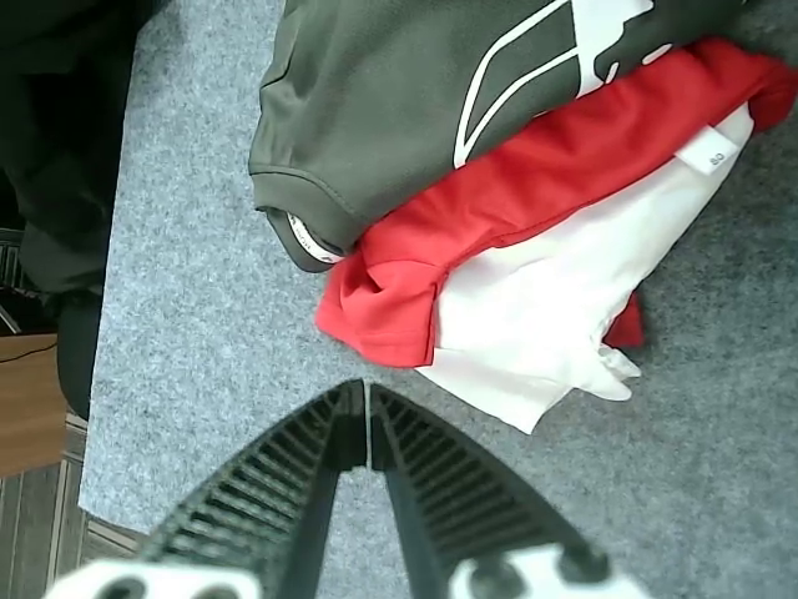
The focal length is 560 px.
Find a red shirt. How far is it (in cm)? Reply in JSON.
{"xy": [499, 211], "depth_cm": 23.0}
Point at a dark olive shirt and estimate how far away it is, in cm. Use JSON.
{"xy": [400, 100], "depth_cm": 22.9}
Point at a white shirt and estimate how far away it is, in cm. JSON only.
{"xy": [562, 326], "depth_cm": 23.4}
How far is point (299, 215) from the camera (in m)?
0.263
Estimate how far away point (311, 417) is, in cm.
11.8
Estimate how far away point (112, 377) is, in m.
0.395
